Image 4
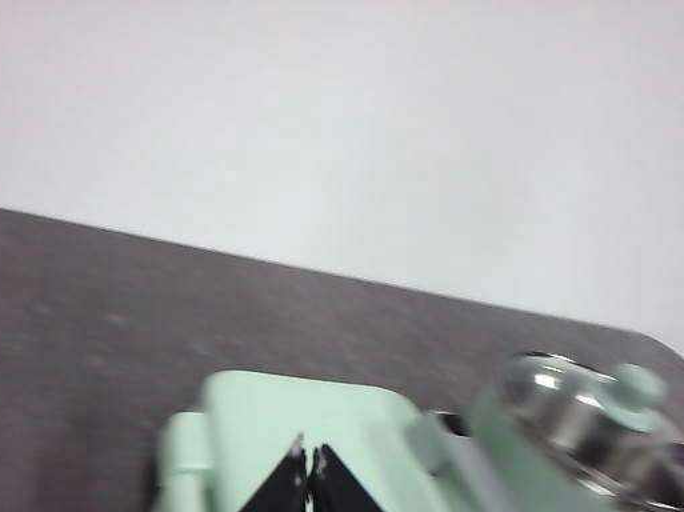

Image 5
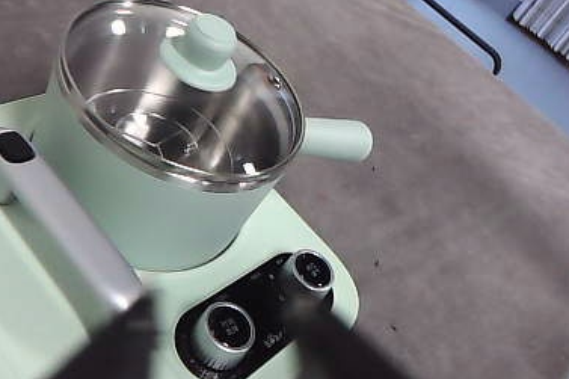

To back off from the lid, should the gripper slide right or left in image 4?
left

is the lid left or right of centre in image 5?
left

